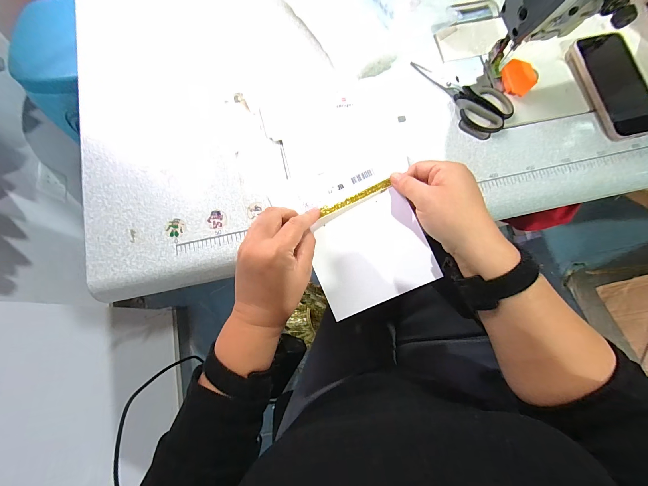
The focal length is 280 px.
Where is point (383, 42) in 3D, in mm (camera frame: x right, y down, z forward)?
(85, -285, 404)

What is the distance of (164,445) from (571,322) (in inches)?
15.64

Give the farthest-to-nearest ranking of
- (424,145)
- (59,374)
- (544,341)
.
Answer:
(59,374) → (424,145) → (544,341)

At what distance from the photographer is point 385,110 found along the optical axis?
0.37m

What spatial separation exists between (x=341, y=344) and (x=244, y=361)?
219 mm

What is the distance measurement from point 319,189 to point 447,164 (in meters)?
0.14

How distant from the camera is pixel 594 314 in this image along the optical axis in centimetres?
95.2

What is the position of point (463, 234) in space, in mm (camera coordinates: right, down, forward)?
(125, -8, 254)

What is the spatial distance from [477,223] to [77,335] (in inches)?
28.13

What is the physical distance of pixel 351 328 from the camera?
45.6cm

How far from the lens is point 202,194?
348mm

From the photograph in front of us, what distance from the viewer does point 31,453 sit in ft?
1.48

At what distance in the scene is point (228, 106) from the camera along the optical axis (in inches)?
14.87

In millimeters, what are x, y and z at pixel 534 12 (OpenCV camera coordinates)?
(222, -242, 299)

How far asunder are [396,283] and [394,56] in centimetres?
31.9

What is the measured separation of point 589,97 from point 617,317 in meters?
0.70

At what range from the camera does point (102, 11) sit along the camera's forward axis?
407 millimetres

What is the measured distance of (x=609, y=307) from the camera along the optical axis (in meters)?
0.78

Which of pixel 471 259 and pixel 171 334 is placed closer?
pixel 471 259

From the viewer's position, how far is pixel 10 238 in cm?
67.8

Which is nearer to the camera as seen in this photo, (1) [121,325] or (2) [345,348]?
(2) [345,348]

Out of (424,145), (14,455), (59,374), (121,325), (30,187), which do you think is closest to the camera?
(424,145)

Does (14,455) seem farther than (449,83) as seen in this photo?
Yes
